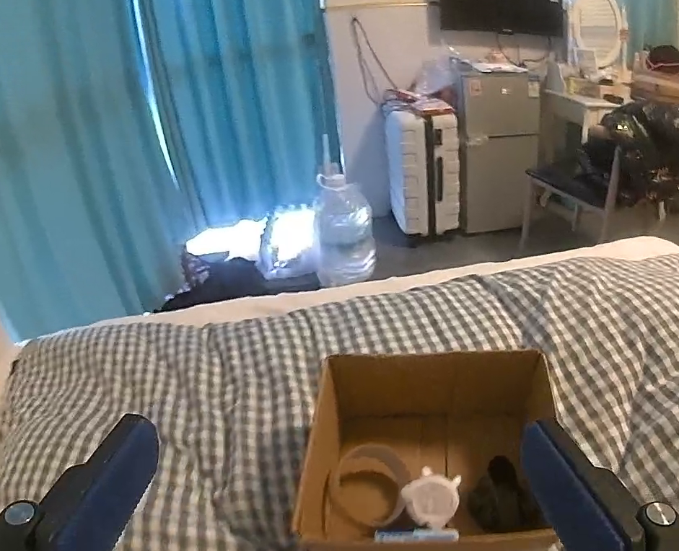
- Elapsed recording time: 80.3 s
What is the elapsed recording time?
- 80.3 s
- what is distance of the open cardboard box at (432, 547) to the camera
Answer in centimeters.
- In camera coordinates, the open cardboard box at (432, 547) has a depth of 27.9cm.
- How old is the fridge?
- I can't tell the fridge's age from the photo.
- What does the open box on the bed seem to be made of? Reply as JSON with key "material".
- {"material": "cardboard"}
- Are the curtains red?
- No, they're blue.
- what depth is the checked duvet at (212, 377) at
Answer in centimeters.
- The estimated depth of the checked duvet at (212, 377) from the camera is 57.3cm.
